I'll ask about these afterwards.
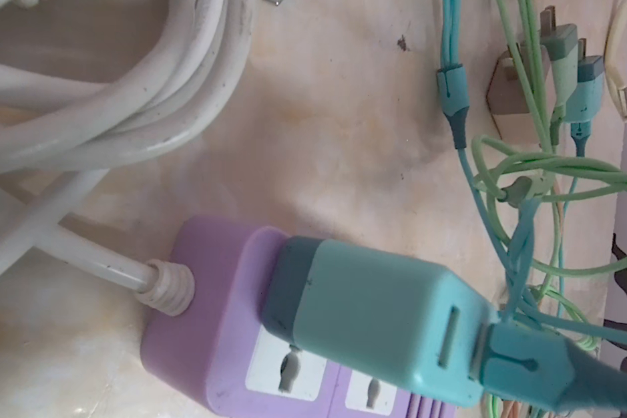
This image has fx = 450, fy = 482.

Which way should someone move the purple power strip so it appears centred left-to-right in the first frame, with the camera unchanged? Right.
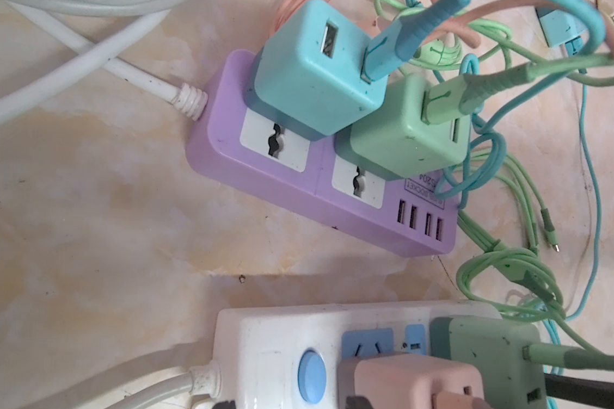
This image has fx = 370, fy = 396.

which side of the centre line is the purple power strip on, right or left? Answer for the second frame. Right.
